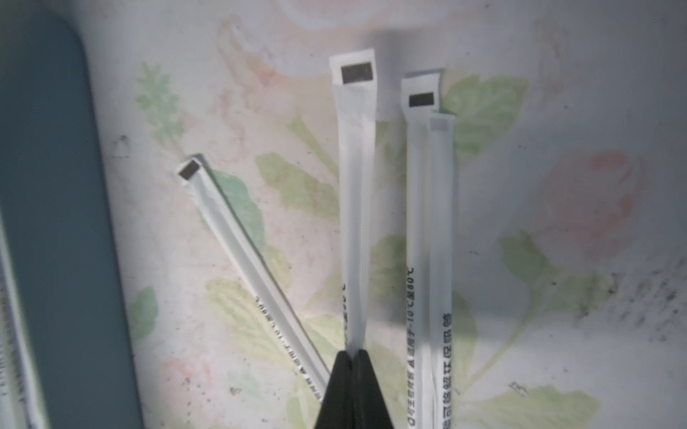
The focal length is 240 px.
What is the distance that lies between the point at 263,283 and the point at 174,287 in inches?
2.11

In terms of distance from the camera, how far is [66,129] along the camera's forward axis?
0.360 feet

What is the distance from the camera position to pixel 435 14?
0.322ft

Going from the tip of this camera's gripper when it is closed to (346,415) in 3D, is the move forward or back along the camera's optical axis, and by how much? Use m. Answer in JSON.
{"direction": "back", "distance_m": 0.030}

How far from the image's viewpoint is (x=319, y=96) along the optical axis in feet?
0.356

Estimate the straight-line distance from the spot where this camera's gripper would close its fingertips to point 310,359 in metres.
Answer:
0.043

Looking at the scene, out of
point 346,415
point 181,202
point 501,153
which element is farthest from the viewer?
point 181,202

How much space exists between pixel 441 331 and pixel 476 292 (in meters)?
0.023

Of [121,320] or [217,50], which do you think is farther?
[121,320]

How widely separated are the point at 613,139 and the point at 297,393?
18.3cm

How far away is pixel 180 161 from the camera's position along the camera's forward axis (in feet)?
0.397

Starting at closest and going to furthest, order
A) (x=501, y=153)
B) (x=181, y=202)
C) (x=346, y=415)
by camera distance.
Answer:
(x=346, y=415) → (x=501, y=153) → (x=181, y=202)

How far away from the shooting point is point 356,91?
10.4 centimetres

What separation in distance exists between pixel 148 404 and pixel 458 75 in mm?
239

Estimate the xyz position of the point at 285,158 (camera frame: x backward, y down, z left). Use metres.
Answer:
(-0.115, -0.028, 0.028)

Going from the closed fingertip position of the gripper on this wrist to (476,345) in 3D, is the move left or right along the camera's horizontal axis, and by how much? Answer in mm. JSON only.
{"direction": "right", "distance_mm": 63}

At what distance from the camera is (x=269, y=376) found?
134 millimetres

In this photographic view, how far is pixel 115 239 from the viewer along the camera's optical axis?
133mm

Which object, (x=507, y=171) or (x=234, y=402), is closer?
(x=507, y=171)

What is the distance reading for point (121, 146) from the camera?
4.86 inches

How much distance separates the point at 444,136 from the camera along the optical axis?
0.337 ft

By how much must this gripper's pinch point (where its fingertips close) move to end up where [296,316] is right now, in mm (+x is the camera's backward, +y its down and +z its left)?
(-32, -4, 26)

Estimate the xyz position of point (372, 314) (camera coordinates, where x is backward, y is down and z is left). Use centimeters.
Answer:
(-12.1, 4.3, -1.3)

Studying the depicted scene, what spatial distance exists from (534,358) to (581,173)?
8.1cm

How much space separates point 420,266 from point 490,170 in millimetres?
49

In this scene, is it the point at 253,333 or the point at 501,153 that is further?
the point at 253,333

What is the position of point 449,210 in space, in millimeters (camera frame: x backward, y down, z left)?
(-108, -5, -46)
